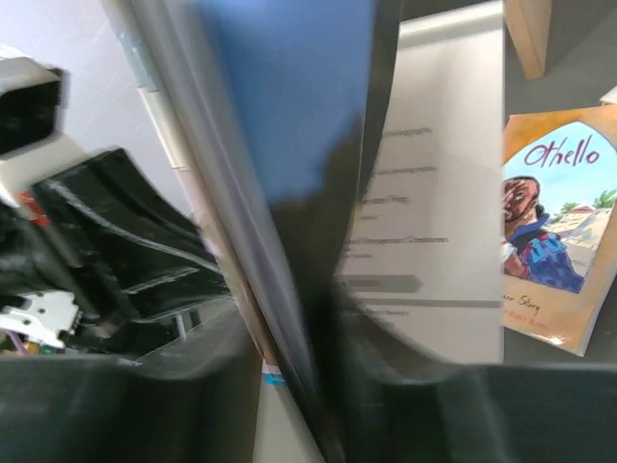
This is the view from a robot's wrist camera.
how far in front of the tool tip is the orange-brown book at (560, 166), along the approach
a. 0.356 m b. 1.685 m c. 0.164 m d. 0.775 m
c

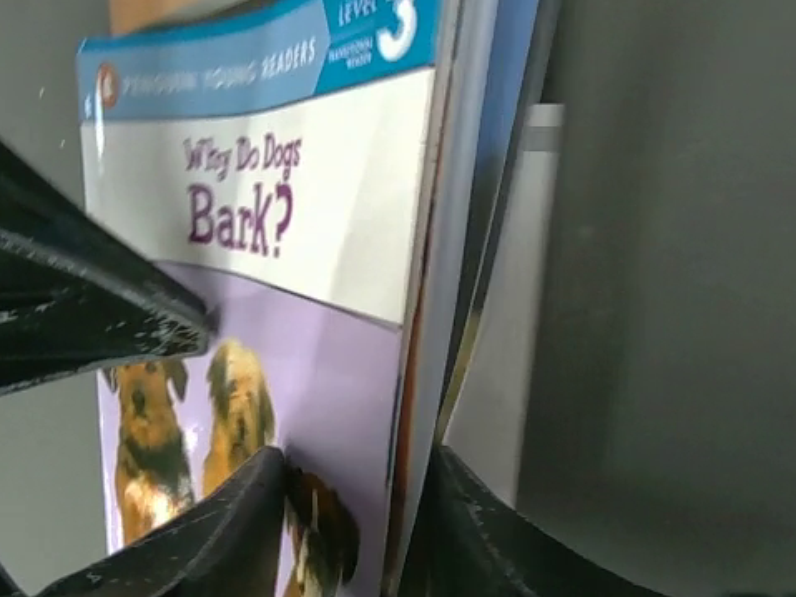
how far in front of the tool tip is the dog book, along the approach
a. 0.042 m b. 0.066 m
b

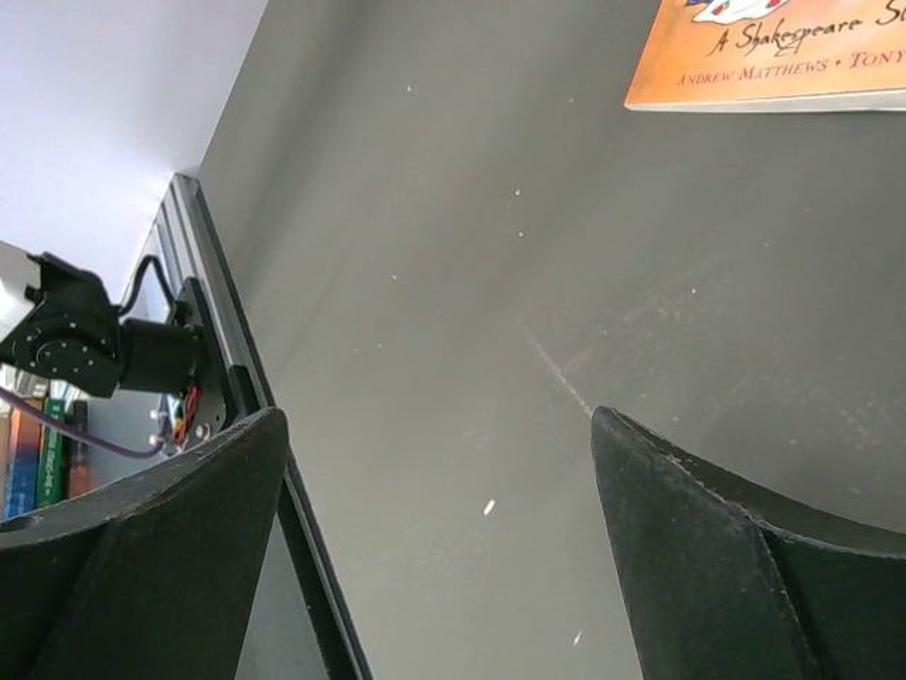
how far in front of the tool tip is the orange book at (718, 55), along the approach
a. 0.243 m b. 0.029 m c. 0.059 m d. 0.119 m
d

